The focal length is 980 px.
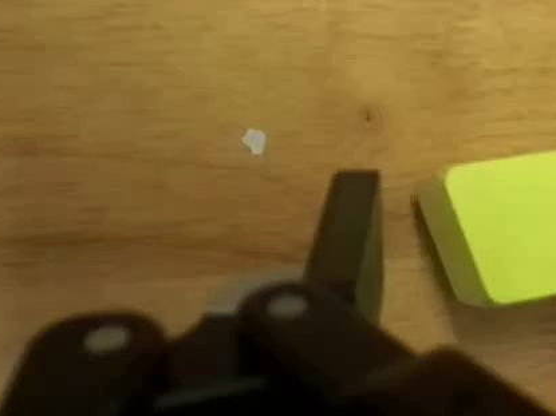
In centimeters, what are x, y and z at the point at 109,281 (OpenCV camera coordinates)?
(-3.5, 1.5, 22.5)

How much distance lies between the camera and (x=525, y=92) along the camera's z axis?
227mm

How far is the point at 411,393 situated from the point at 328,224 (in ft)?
0.155

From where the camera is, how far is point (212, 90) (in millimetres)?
226

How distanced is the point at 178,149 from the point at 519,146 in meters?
0.077

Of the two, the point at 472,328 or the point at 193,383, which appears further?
the point at 472,328

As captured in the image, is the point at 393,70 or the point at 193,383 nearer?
the point at 193,383

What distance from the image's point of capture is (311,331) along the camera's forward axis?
112 millimetres

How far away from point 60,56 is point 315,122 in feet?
0.185

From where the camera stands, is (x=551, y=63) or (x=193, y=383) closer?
(x=193, y=383)

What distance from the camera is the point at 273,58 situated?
0.747 feet

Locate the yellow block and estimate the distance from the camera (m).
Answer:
[533, 229], 0.206 m

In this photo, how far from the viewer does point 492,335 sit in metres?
0.226

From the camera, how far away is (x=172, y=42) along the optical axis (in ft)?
0.743

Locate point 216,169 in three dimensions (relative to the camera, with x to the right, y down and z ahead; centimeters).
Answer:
(-1.3, -0.9, 22.6)

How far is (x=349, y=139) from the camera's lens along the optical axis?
226mm

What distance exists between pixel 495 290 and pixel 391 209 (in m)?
0.035

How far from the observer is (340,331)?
11.1 centimetres
